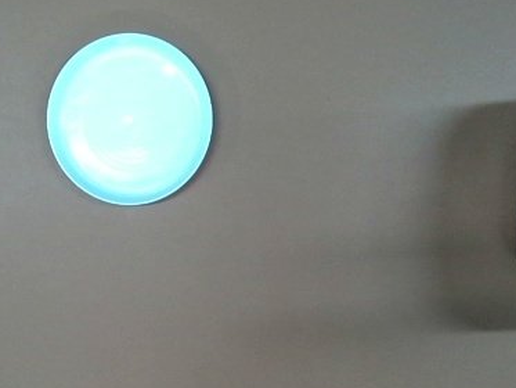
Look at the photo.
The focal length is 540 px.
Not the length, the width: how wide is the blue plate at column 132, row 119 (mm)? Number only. 187
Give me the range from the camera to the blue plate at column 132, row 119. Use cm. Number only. 60.5
